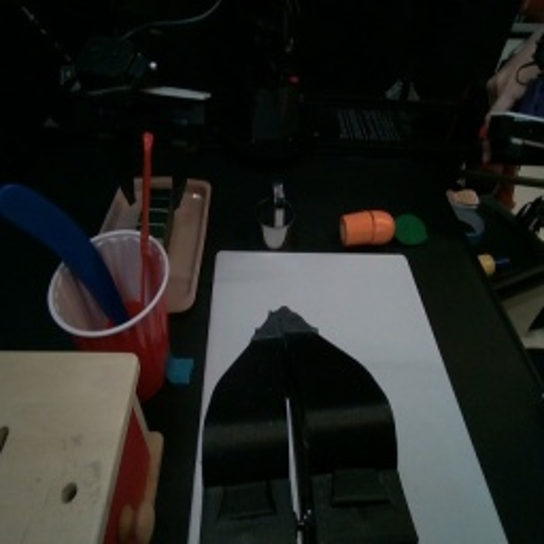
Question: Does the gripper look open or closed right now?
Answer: Almost fully closed

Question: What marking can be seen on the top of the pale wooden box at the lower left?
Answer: Dark holes in the surface

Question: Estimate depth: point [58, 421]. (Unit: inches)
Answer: About 7.9 inches.

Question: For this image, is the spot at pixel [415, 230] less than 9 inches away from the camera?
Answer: No

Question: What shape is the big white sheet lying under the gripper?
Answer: It is a rectangle with rounded corners.

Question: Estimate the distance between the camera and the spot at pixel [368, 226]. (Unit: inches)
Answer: Looks like 17.2 inches.

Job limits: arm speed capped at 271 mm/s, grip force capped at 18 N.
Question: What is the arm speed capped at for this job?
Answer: 271 mm/s

